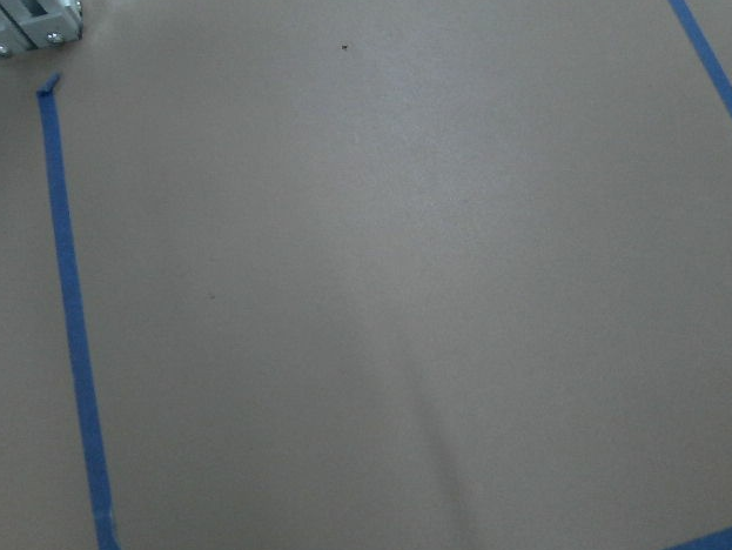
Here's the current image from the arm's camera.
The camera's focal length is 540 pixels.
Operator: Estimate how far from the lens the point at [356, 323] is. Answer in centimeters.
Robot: 29 cm
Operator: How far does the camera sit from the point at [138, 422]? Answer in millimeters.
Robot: 278 mm
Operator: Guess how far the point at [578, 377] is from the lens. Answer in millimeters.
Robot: 281 mm
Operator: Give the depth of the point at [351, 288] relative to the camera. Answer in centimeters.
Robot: 30 cm
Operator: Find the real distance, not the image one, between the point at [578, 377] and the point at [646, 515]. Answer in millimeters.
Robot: 70 mm
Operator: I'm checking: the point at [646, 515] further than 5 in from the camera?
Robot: Yes
